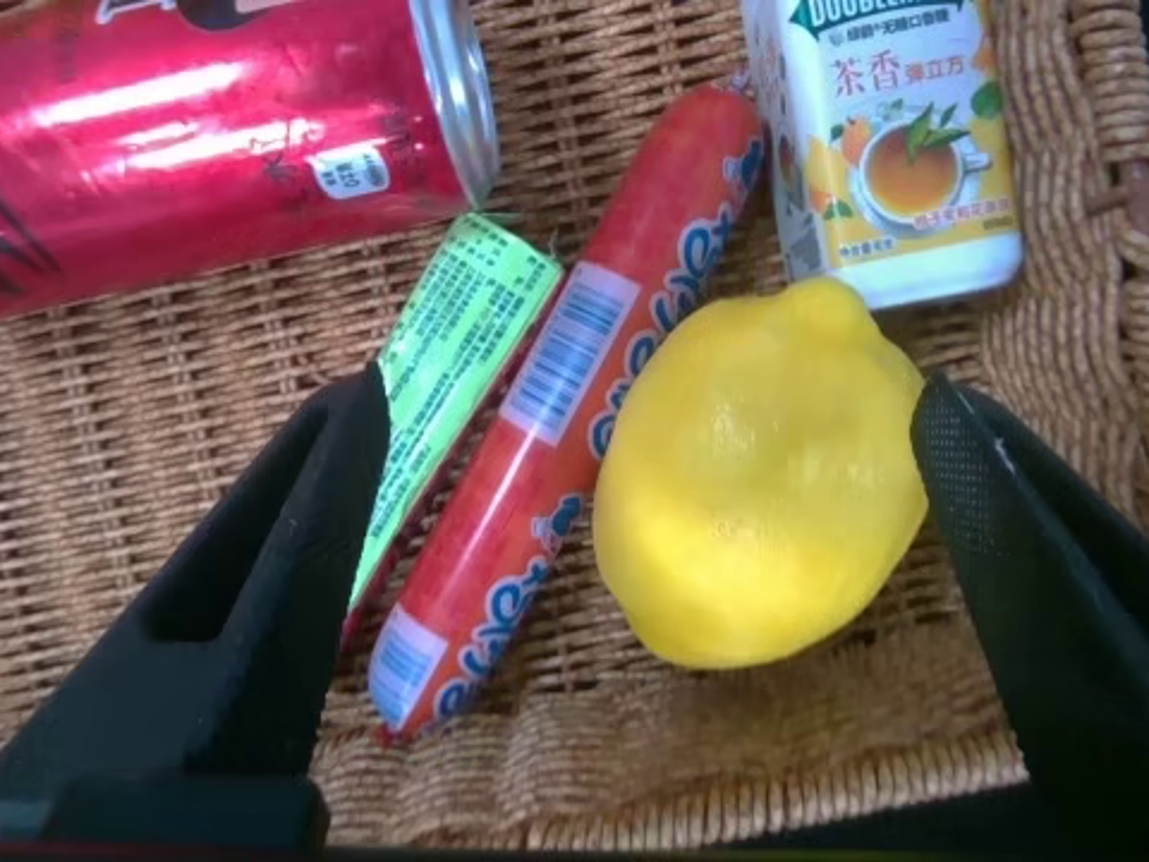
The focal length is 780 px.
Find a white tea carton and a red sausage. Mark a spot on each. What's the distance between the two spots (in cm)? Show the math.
White tea carton: pixel (882, 144), depth ≈ 16.2 cm
Red sausage: pixel (561, 408), depth ≈ 17.8 cm
Gap in the image plane ≈ 8.7 cm
Depth gap = 17.8 - 16.2 = 1.6 cm
Straight-line distance = √(gap in the image plane² + depth gap²) = √(8.7² + 1.6²) = 8.8 cm
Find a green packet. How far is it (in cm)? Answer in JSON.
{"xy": [448, 336], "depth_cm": 18.5}
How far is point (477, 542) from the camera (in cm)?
17.9
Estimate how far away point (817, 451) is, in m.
0.142
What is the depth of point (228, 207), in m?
0.157
